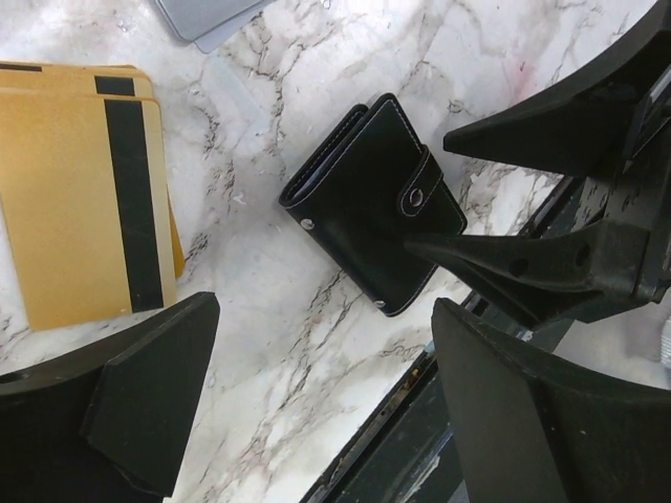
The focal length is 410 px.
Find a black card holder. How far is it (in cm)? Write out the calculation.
Pixel: (371, 189)
Opposite edges: (330, 254), (433, 158)
Size in the image = sqrt((433 - 330)^2 + (254 - 158)^2) = 141 px
Actual size: about 7.9 cm
Depth = focal length * actual size / size in the image = 410 * 7.9 / 141 = 23.0 cm
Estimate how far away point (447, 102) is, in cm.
24.8
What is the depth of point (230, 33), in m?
0.17
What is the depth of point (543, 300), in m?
0.19
